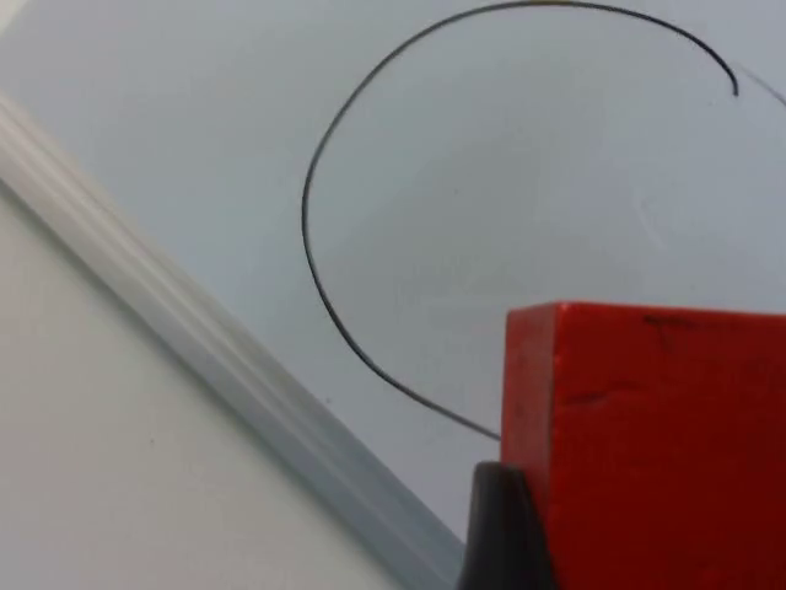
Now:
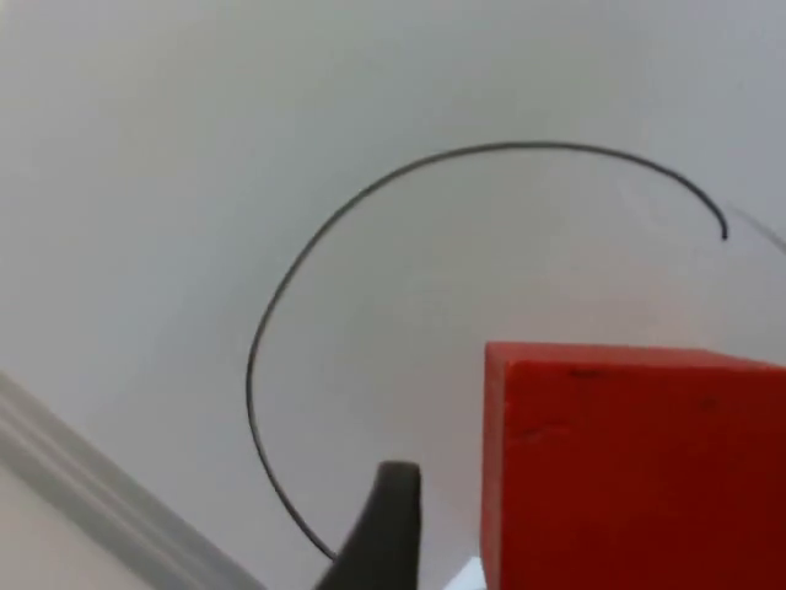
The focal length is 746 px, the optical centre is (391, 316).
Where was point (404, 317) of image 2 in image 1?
[452, 151]
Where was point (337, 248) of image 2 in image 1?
[396, 85]
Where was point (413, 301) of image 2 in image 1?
[461, 137]
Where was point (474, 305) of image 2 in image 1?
[515, 143]
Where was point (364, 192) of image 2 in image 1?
[424, 35]
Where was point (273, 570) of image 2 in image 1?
[318, 370]
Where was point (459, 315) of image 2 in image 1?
[501, 151]
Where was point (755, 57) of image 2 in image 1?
out of view
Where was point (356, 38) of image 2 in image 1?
out of view
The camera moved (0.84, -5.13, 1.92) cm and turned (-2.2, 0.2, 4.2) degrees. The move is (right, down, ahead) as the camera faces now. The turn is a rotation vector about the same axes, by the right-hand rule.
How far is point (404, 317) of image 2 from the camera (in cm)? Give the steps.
In image 1: (452, 151)
Lens distortion: small
Corrected for the turn = (452, 151) rotated by (2.2, -0.2, -4.2) degrees = (437, 117)
Shift in y = 117 − 317 = -200 px
Pixels from centre = 117 − 316 = -199 px
Depth = (focal length × move down − pixels from centre × move ahead) / shift = (746 × (-5.13) − (-199) × 1.92) / (-200) = (-3826.98 − (-382.08)) / (-200) = -3444.9 / (-200) = 17.2 cm
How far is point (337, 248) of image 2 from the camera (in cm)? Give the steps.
In image 1: (396, 85)
Lens distortion: small
Corrected for the turn = (396, 85) rotated by (2.2, -0.2, -4.2) degrees = (375, 54)
Shift in y = 54 − 248 = -194 px
Pixels from centre = 54 − 316 = -262 px
Depth = (focal length × move down − pixels from centre × move ahead) / shift = (746 × (-5.13) − (-262) × 1.92) / (-194) = (-3826.98 − (-503.04)) / (-194) = -3323.94 / (-194) = 17.1 cm
